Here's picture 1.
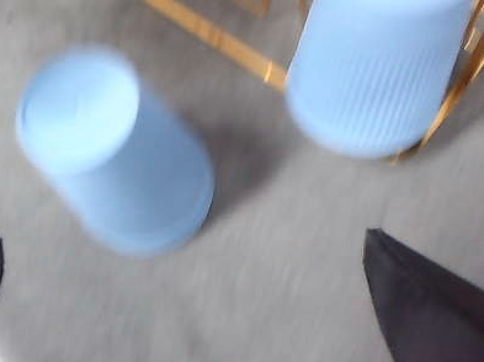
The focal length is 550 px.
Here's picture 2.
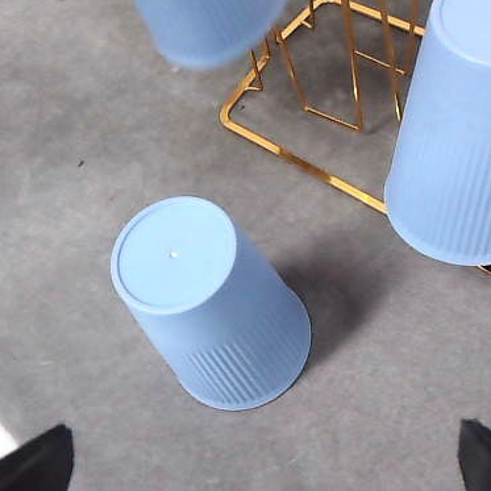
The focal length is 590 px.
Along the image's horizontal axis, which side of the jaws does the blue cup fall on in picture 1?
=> Left.
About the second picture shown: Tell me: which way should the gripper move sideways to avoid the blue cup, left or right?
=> Left.
